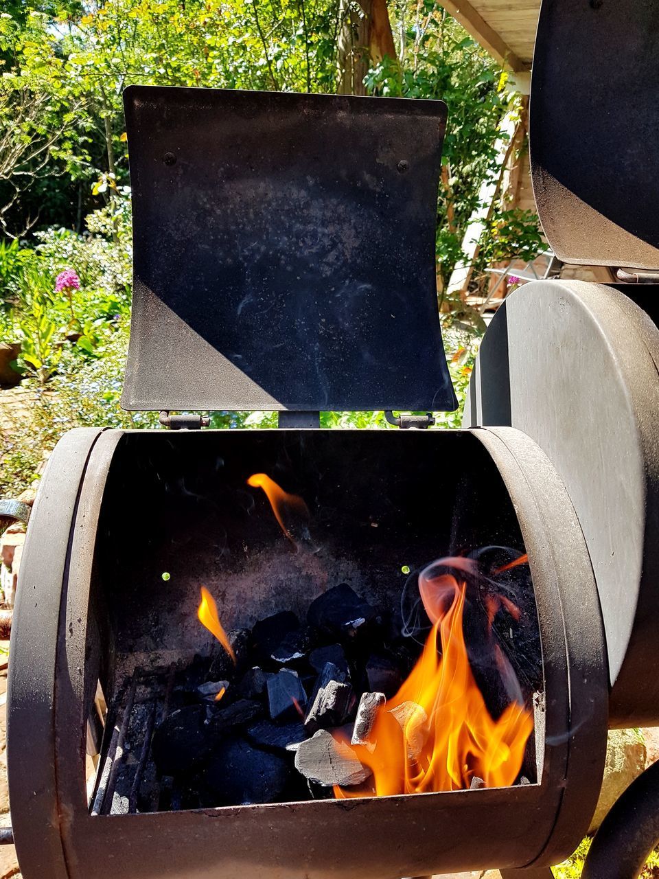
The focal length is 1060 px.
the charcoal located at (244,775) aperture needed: 2.9 in
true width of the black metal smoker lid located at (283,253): 13.8 in
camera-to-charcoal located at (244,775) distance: 34.7 in
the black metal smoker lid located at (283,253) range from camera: 43.2 in
